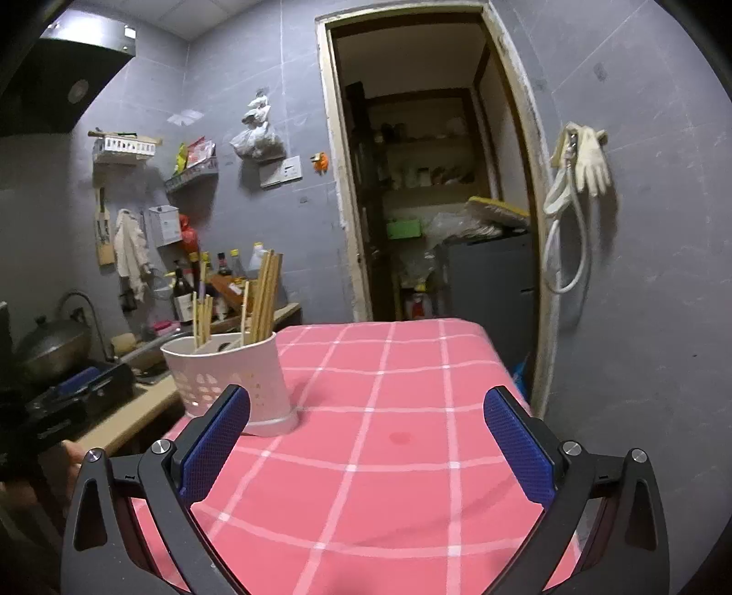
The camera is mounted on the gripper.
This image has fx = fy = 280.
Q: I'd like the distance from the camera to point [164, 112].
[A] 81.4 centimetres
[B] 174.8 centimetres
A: A
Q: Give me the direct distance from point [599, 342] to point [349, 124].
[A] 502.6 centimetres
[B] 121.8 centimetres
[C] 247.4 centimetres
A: B
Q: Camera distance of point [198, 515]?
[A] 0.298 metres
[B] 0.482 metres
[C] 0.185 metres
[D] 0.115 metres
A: C
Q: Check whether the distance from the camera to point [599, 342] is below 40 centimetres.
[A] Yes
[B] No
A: B
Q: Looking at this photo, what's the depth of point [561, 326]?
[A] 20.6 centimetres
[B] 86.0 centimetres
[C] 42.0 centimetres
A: B
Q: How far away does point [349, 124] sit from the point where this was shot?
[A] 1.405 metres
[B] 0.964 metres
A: B
